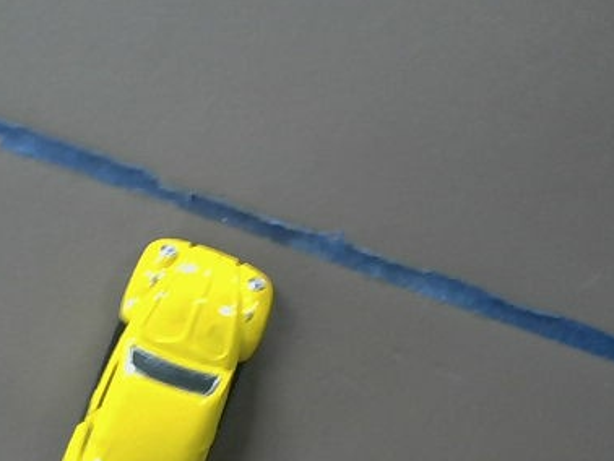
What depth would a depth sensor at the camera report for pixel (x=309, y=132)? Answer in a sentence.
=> Measured from the camera, pixel (x=309, y=132) is 28 cm away.
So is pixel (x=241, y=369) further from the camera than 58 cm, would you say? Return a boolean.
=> False
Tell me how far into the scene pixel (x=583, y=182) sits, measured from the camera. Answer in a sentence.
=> Along the camera's viewing axis, pixel (x=583, y=182) is 29 cm out.
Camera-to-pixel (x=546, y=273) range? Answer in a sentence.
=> From the lens, pixel (x=546, y=273) is about 29 cm away.
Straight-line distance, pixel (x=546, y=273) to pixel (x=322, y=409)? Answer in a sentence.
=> The direct distance between pixel (x=546, y=273) and pixel (x=322, y=409) works out to 10 cm.
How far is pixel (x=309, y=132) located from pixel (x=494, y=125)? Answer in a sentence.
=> From pixel (x=309, y=132) to pixel (x=494, y=125) it is 7 cm.
